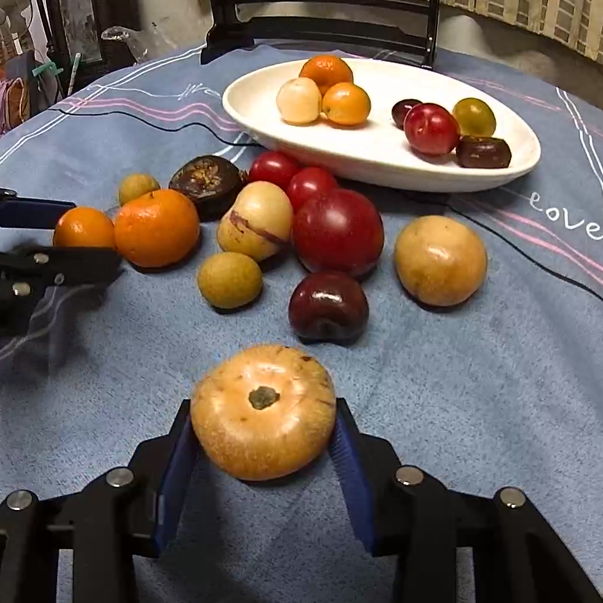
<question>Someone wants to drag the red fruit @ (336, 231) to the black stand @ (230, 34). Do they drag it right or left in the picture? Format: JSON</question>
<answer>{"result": "left"}</answer>
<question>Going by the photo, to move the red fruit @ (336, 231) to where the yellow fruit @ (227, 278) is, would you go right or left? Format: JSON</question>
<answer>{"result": "left"}</answer>
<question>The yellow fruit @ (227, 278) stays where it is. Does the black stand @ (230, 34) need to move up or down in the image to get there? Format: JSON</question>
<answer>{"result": "down"}</answer>
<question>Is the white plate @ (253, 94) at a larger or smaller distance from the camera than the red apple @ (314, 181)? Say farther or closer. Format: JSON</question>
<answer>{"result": "farther"}</answer>
